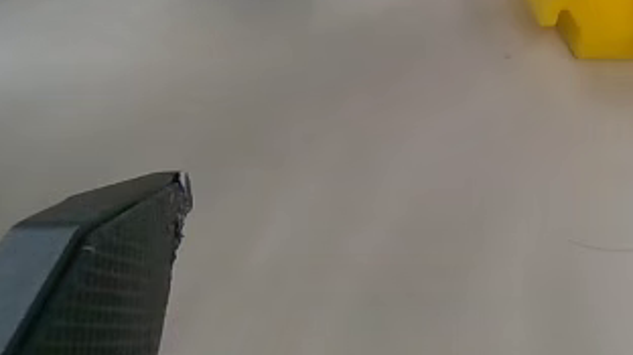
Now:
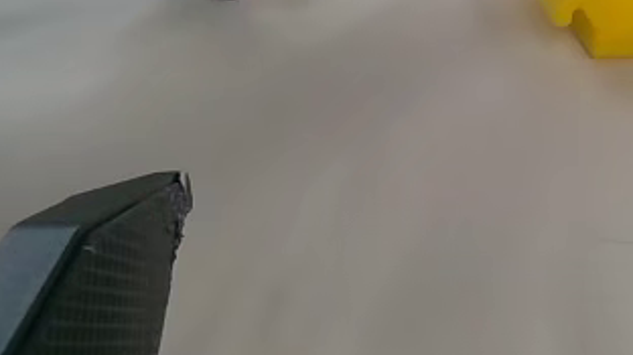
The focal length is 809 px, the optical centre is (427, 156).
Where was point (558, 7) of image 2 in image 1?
[545, 6]
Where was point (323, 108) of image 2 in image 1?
[304, 97]
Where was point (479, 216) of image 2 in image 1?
[454, 215]
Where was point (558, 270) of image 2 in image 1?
[529, 274]
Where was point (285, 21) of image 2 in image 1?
[271, 5]
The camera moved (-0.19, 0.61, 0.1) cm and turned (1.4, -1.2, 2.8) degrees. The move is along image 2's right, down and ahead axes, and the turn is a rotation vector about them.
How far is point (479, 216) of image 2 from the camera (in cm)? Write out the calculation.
Same point in image 1: (454, 215)
Lens distortion: small
With the camera's turn undone = (454, 215) rotated by (-1.4, 1.2, -2.8) degrees = (474, 233)
Parallax in y = 233 - 216 = 17 px
Pixels from centre = 233 - 156 = 77 px
Depth = (focal length · move down - pixels from centre · move ahead) / parallax = (809 · 0.61 - 77 · 0.1) / 17 = (493.49 - 7.7) / 17 = 485.79 / 17 = 28.6 cm
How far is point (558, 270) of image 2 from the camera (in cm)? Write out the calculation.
Same point in image 1: (529, 274)
Lens distortion: small
With the camera's turn undone = (529, 274) rotated by (-1.4, 1.2, -2.8) degrees = (553, 289)
Parallax in y = 289 - 270 = 19 px
Pixels from centre = 289 - 156 = 133 px
Depth = (focal length · move down - pixels from centre · move ahead) / parallax = (809 · 0.61 - 133 · 0.1) / 19 = (493.49 - 13.3) / 19 = 480.19 / 19 = 25.3 cm
